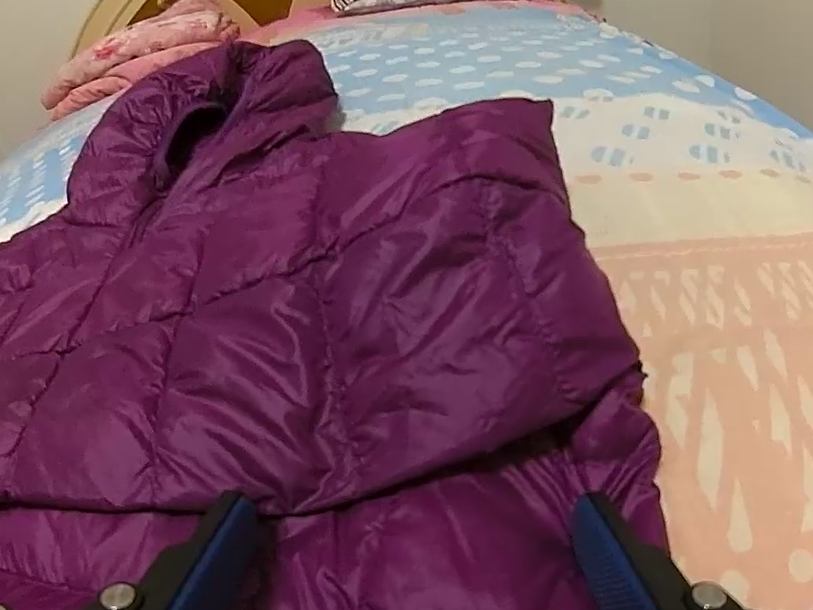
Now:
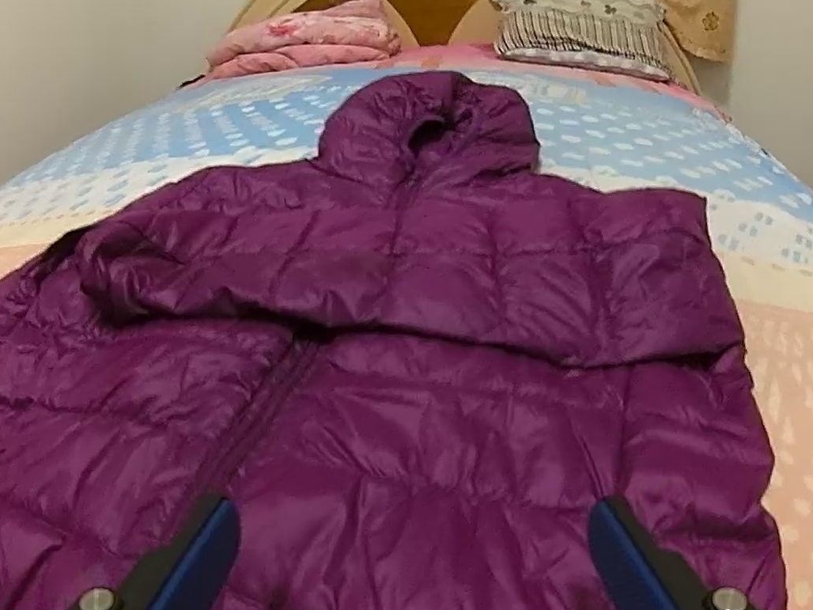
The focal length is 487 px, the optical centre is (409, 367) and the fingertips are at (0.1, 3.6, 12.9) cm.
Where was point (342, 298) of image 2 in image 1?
out of view
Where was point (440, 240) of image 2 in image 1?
[128, 305]
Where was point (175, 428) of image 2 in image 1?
out of view
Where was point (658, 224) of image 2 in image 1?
[438, 173]
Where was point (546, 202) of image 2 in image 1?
[307, 178]
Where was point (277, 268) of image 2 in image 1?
out of view
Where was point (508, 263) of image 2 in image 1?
[187, 328]
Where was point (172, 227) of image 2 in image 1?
out of view
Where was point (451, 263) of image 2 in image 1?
[113, 350]
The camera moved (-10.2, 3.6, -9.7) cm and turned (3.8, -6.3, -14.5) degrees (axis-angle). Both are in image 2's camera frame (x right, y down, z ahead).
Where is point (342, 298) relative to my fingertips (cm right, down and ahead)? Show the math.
Match in image 1: out of view, so can't triangulate
Estimated depth: about 22.5 cm
Right of the camera = (x - centre x) * depth / focal length = (342 - 409) * 22.5 / 487 = -3.1 cm
Down from the camera = (y - centre y) * depth / focal length = (298 - 367) * 22.5 / 487 = -3.2 cm
Offset = (right, down, depth) - fingertips = (-3.1, -3.2, 22.5) - (0.1, 3.6, 12.9) = (-3.2, -6.8, 9.6) cm
Between the fingers? no
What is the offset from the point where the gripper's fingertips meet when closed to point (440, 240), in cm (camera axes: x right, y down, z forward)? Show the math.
Match in image 1: (128, 305)
Lens distortion: too large to triangulate
Estimated depth: about 27.5 cm
Right of the camera = (x - centre x) * depth / focal length = (440 - 409) * 27.5 / 487 = 1.8 cm
Down from the camera = (y - centre y) * depth / focal length = (240 - 367) * 27.5 / 487 = -7.2 cm
Offset = (right, down, depth) - fingertips = (1.8, -7.2, 27.5) - (0.1, 3.6, 12.9) = (1.7, -10.8, 14.6) cm
Between the fingers? no
